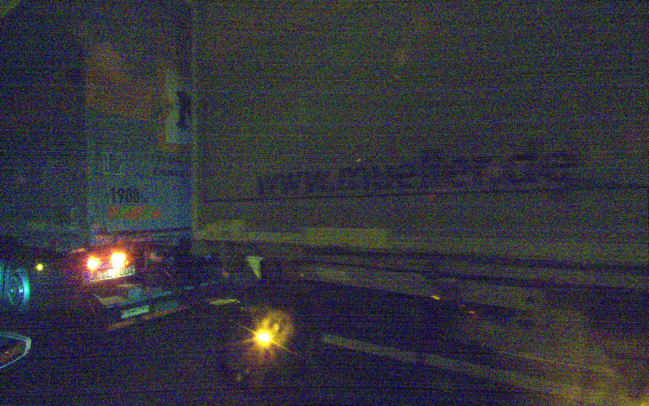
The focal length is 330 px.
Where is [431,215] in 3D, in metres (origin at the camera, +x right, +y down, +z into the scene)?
(0.47, 0.03, 1.47)

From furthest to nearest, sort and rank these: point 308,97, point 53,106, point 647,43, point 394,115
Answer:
point 53,106 → point 308,97 → point 394,115 → point 647,43

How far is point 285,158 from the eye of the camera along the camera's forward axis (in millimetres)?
1979

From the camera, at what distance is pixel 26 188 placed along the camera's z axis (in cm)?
393

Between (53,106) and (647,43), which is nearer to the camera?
(647,43)

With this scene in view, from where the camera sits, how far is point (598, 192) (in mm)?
1152

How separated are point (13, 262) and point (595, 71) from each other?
6.36m

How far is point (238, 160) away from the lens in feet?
7.03

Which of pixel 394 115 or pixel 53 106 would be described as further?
pixel 53 106

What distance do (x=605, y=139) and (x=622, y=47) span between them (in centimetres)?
28

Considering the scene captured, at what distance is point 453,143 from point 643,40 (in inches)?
25.8

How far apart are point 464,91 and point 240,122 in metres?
1.36

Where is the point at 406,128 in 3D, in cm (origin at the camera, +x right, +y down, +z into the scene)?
(36, -34, 147)

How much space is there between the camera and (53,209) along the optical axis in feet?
11.7

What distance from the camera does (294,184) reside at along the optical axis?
6.34 feet

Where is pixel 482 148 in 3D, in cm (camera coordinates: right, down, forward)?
(62, -23, 131)

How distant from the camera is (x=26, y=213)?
389 cm

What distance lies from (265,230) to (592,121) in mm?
1601

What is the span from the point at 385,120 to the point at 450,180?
400 mm

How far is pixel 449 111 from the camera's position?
4.40 ft

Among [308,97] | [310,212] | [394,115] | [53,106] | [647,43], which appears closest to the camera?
[647,43]

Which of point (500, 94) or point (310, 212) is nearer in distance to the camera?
point (500, 94)

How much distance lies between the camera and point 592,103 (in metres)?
1.13
